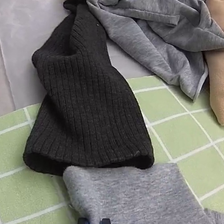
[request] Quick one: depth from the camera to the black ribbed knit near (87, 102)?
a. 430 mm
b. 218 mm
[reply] b
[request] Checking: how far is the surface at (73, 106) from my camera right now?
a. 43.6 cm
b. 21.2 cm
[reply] b
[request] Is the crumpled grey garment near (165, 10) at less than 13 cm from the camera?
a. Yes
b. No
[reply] b
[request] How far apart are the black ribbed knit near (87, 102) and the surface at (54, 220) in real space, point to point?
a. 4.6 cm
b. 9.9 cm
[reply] b
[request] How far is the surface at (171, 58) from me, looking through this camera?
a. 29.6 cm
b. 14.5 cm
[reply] a
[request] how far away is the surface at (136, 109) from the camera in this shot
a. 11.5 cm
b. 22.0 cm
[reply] b
